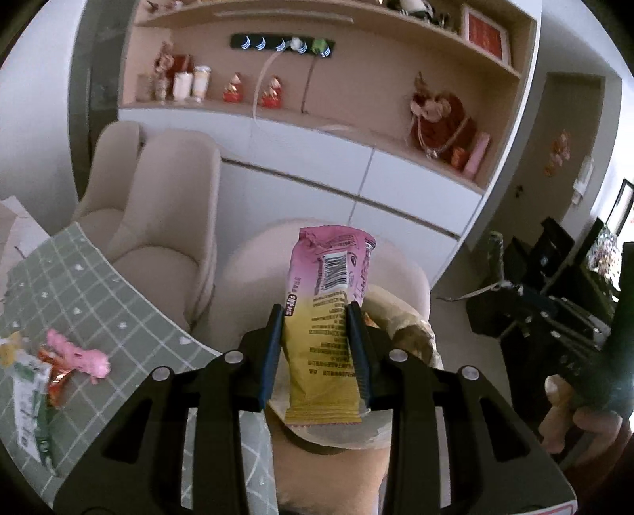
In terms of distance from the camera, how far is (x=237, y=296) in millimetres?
363

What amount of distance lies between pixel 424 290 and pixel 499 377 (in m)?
1.577

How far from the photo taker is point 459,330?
57.55 inches

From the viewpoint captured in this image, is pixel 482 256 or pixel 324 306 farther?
pixel 482 256

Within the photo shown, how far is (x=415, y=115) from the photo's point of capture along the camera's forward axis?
816 mm

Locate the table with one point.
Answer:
(99, 309)

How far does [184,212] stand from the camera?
2.440 feet

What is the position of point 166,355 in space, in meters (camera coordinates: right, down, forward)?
(-0.199, 0.138, 0.261)

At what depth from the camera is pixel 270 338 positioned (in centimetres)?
9.0

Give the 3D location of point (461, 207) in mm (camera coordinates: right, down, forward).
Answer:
(511, -160, 729)

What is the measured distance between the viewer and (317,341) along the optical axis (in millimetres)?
105

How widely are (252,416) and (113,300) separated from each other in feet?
0.928

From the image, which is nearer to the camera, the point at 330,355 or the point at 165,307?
the point at 330,355

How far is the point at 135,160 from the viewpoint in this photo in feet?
2.575

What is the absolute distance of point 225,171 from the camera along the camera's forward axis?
0.864 m

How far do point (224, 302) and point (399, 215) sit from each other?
2.180ft

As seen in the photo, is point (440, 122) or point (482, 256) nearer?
point (440, 122)

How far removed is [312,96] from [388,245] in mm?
835

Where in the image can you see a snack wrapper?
(329, 317)
